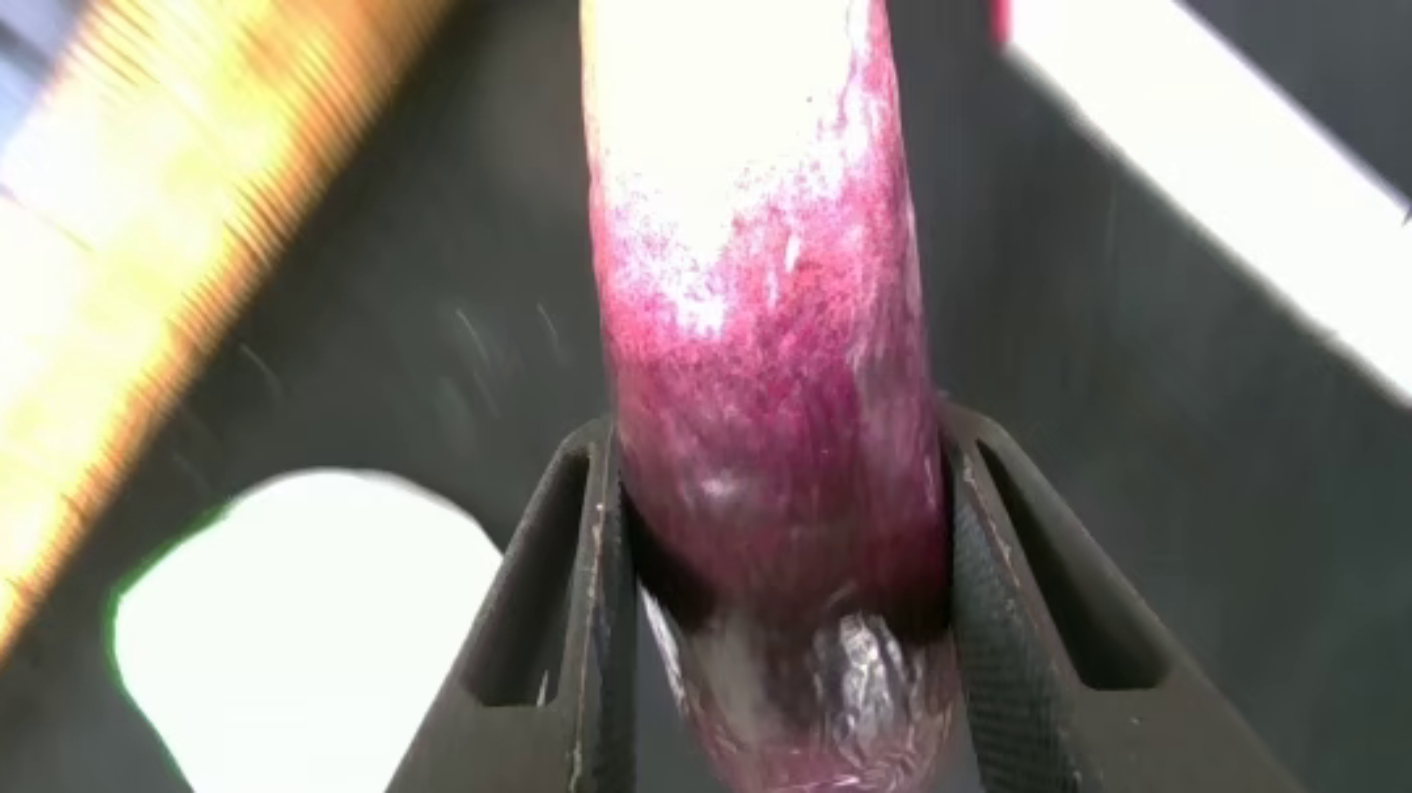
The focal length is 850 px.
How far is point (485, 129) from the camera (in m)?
0.21
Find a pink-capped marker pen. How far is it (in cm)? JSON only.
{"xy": [1130, 61], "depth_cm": 20.0}
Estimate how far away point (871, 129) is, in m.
0.09
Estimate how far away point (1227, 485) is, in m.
0.23
